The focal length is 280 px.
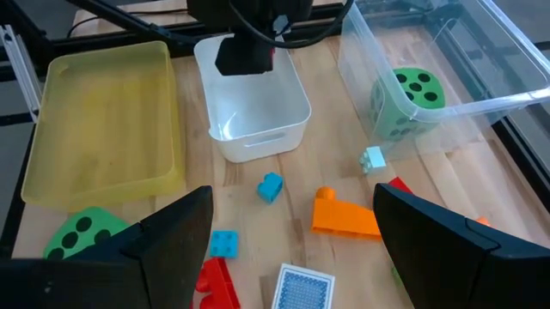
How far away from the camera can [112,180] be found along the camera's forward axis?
41.3 centimetres

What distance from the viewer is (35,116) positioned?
0.465 metres

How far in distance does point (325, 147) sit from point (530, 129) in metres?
0.311

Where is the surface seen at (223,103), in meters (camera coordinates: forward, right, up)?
(0.474, -0.083, 0.084)

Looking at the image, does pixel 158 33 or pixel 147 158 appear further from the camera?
pixel 158 33

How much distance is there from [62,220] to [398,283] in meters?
0.457

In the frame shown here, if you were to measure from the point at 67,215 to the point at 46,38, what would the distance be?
320 millimetres

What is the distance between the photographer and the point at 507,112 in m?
0.334

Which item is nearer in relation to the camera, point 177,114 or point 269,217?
point 269,217

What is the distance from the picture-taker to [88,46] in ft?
1.744

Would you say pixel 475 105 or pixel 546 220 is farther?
pixel 546 220

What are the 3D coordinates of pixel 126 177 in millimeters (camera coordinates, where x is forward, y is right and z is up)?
(416, -219, -36)

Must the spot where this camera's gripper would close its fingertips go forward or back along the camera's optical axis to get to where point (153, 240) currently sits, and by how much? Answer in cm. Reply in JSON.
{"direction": "back", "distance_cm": 4.5}

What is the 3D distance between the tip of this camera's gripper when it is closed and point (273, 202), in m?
0.291

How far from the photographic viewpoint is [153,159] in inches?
16.94

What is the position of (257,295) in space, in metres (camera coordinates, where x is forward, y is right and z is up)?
(0.339, -0.019, -0.174)

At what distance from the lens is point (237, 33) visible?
32.3 cm

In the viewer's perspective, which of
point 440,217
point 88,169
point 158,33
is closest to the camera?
point 440,217

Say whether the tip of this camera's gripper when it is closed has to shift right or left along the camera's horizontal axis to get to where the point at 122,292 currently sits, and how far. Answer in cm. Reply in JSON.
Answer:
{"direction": "left", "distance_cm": 3.9}

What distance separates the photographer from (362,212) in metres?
0.355

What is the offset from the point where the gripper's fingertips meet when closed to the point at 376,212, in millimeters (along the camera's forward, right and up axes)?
(-4, 28, -4)

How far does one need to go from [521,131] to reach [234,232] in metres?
0.452

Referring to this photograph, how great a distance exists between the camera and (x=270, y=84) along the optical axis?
0.492 metres

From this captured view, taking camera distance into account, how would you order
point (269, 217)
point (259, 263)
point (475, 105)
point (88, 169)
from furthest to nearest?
point (88, 169) → point (269, 217) → point (259, 263) → point (475, 105)

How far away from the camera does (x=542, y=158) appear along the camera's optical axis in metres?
0.399

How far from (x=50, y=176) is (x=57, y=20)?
0.360m

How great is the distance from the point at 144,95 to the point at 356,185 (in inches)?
15.20
